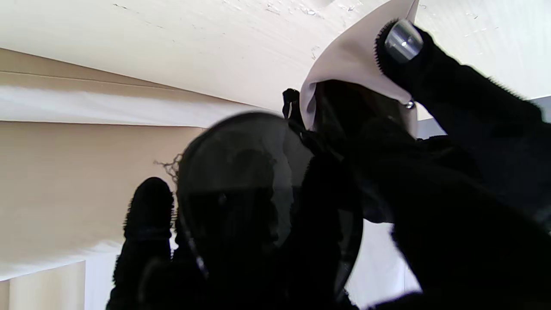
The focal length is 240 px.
Q: please estimate depth for pixel (478, 35)
Measure in meters.
A: 0.318 m.
Q: Between pixel (17, 265) and pixel (109, 72), which is nearer the lens?
A: Pixel (17, 265).
Q: What's the camera depth reading for pixel (154, 74)? Measure in meters.
A: 0.418 m.
Q: What's the camera depth reading for pixel (26, 79)? Measure in meters.
A: 0.340 m.
Q: Find the distance between pixel (533, 121) and pixel (109, 72). Measure in meters.
A: 0.511 m.
